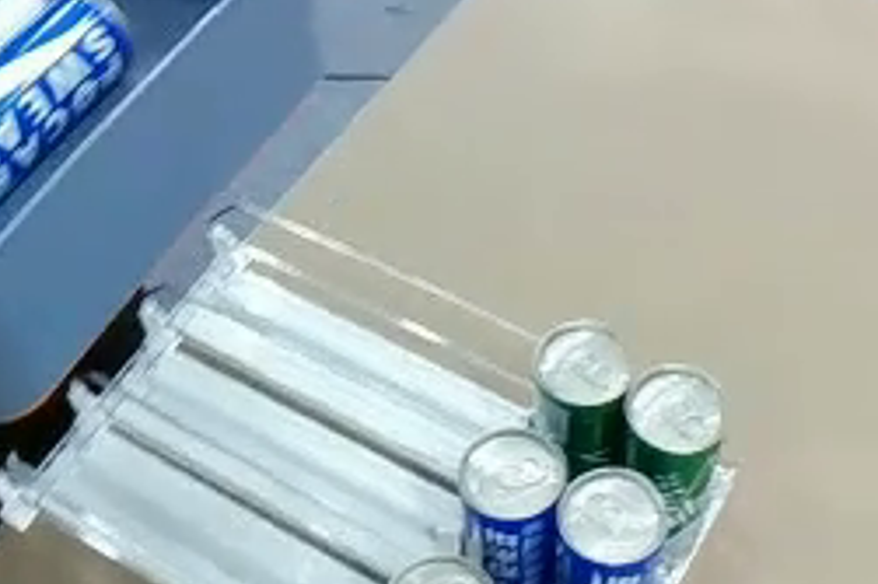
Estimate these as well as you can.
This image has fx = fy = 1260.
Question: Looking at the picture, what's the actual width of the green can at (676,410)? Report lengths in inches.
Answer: 1.8 in

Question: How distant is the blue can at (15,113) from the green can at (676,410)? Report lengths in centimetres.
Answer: 34.6 cm

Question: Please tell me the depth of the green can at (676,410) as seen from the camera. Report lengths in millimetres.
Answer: 610 mm

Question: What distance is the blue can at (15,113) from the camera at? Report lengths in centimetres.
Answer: 53.5 cm

